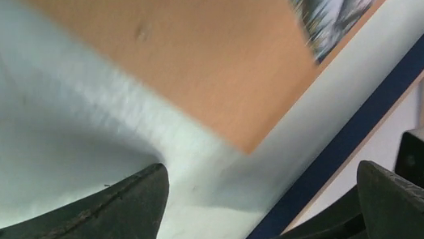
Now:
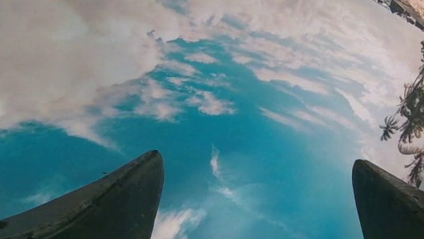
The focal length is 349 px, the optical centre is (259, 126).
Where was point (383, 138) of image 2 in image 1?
out of view
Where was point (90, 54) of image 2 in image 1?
out of view
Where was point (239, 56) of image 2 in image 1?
out of view
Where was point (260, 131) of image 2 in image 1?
out of view
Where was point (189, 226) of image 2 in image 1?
out of view
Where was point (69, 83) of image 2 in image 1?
out of view
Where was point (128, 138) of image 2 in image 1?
out of view
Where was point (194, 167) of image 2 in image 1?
out of view
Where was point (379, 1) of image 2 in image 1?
out of view
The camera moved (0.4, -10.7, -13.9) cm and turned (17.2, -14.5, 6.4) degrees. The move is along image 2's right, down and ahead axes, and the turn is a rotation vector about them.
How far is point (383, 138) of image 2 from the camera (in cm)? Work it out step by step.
Match in image 1: out of view, so can't triangulate
Depth ≈ 28.7 cm
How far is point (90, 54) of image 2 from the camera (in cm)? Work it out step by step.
Match in image 1: out of view, so can't triangulate
Depth ≈ 14.7 cm
